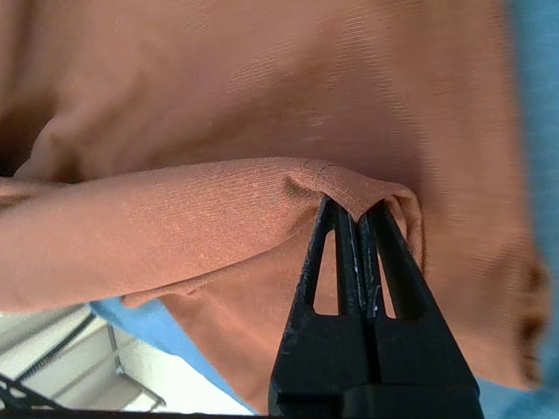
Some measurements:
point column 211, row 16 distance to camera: 185 mm
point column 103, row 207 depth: 193 mm
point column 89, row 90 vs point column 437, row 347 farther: point column 89, row 90
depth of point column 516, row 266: 139 mm
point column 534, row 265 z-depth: 138 mm
